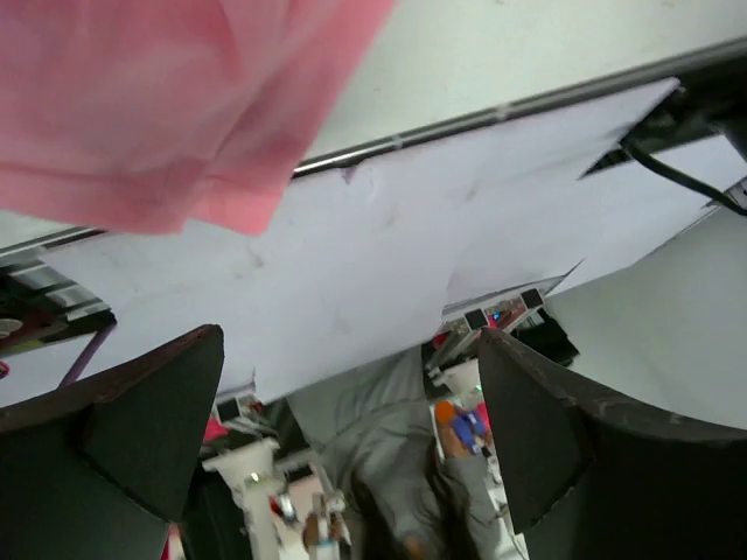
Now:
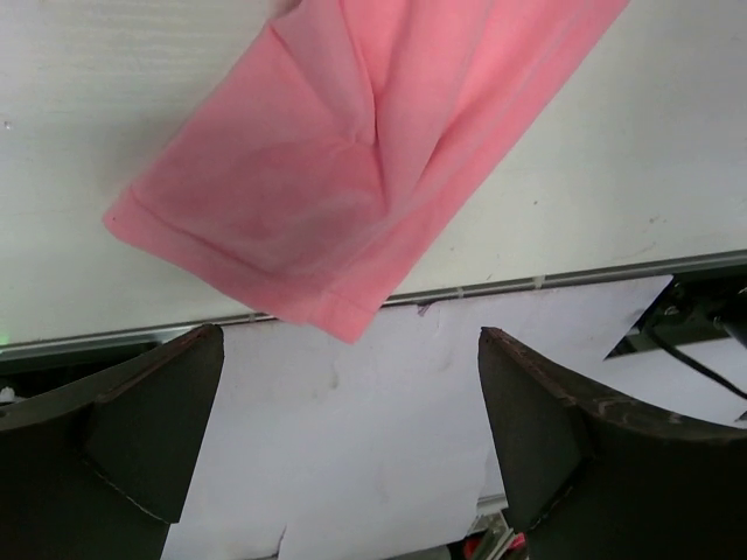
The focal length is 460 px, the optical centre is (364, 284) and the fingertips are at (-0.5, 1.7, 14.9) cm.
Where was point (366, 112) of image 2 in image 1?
out of view
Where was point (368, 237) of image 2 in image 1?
[233, 105]
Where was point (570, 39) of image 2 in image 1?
out of view
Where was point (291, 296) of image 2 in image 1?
[150, 200]
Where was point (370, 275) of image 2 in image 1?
[263, 148]
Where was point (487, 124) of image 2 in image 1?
out of view
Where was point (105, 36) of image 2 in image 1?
out of view
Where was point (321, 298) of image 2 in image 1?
[197, 190]
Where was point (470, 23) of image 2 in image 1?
out of view
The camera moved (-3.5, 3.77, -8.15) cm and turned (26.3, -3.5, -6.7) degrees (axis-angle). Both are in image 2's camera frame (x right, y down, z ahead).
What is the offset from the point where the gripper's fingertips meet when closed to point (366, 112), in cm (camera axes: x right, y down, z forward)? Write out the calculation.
In image 1: out of view, so can't triangulate
Estimated depth ≈ 22.6 cm
Right of the camera = (x − centre x) × depth ÷ focal length = (366 − 364) × 22.6 ÷ 460 = 0.1 cm
Down from the camera = (y − centre y) × depth ÷ focal length = (112 − 284) × 22.6 ÷ 460 = -8.5 cm
Offset = (right, down, depth) − fingertips = (0.1, -8.5, 22.6) − (-0.5, 1.7, 14.9) = (0.6, -10.2, 7.7) cm
Between the fingers? no
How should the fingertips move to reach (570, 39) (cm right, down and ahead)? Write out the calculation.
In image 1: out of view, so can't triangulate
Estimated depth ≈ 22.6 cm
Right of the camera ≈ 10.2 cm
Down from the camera ≈ -12.2 cm
Offset = (right, down, depth) − fingertips = (10.2, -12.2, 22.6) − (-0.5, 1.7, 14.9) = (10.7, -13.9, 7.7) cm
Between the fingers? no
